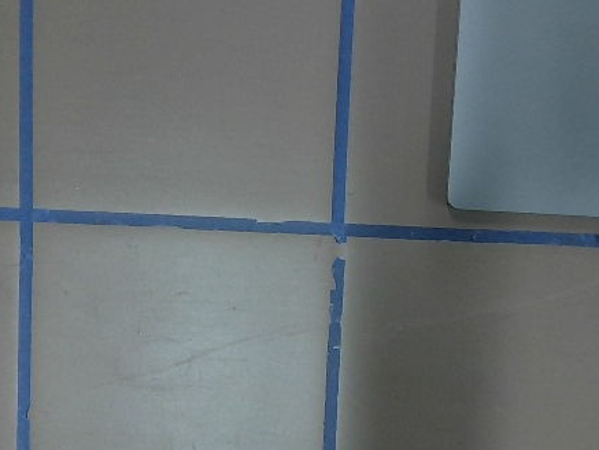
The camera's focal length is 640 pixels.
Give the depth of the surface at [261, 283] relative to the camera. I need it in cm. 48.9cm.
Give the depth of the surface at [67, 102] relative to the camera. I need it in cm. 49.5cm.
Give the depth of the surface at [281, 356] relative to the camera. I need it in cm. 48.9cm.
Give the depth of the surface at [569, 328] relative to the camera. I need it in cm. 47.4cm.
